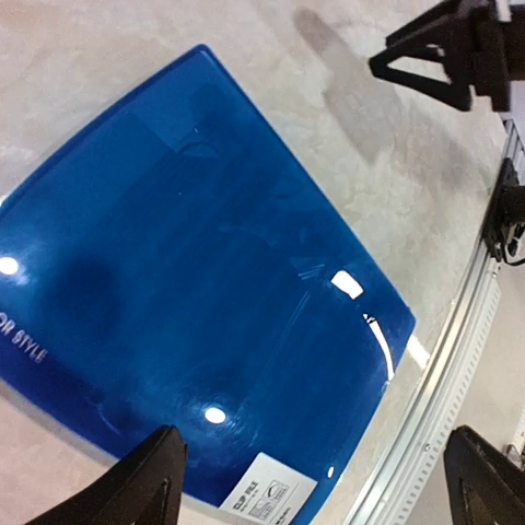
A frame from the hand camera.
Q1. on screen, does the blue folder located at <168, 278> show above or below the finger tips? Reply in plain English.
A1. In the picture, the blue folder located at <168, 278> is above the finger tips.

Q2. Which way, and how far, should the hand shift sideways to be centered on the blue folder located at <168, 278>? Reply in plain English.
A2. The lateral move that lines the hand up with the blue folder located at <168, 278> is 0.088 meters to the left.

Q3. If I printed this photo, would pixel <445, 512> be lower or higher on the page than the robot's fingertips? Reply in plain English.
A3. In the photo, pixel <445, 512> appears lower than the robot's fingertips.

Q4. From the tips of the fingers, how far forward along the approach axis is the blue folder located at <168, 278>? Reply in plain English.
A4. Looking down the gripper's axis, the fingertips are behind the blue folder located at <168, 278> by 0.127 meters.

